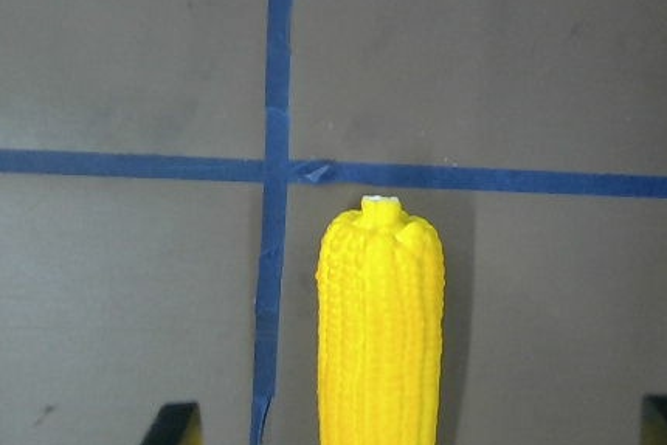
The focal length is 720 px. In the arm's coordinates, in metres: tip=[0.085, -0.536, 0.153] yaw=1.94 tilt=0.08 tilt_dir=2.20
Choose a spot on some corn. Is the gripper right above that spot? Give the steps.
Corn: at (379, 275)
Spot straight below the gripper: (377, 291)
Offset right in the image ≈ 0.001 m
Offset up in the image ≈ 0.006 m
Image right, in the arm's axes = (cos(yaw), sin(yaw)) = (cos(1.94), sin(1.94)) = (-0.361, 0.933)
Image up, in the arm's axes = (-sin(yaw), cos(yaw)) = (-0.933, -0.361)
Move = offset right · image right + offset up · image up = 0.001 · (-0.361, 0.933) + 0.006 · (-0.933, -0.361) = (-0.006, -0.001) m
New position = tip + move = (0.085, -0.536) + (-0.006, -0.001) = (0.079, -0.537) m
Length of the move = √((-0.006)² + (-0.001)²) = 0.006 m
Lined up (within 0.02 m)? 0.006 < 0.02, so yes
